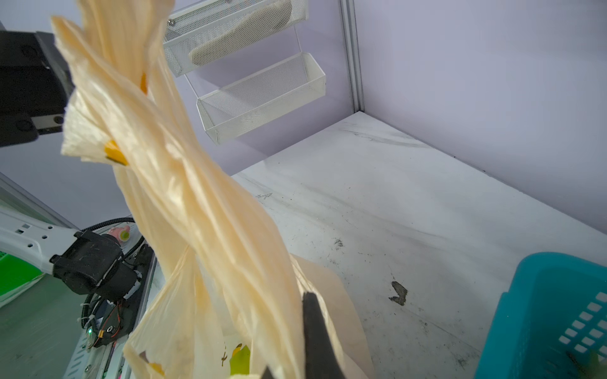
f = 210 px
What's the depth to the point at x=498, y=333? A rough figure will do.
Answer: about 17 cm
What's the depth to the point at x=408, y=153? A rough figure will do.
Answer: about 52 cm
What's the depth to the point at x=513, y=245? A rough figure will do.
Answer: about 31 cm
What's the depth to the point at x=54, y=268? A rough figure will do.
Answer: about 37 cm
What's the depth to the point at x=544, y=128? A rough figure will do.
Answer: about 32 cm
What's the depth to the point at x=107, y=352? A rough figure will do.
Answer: about 38 cm
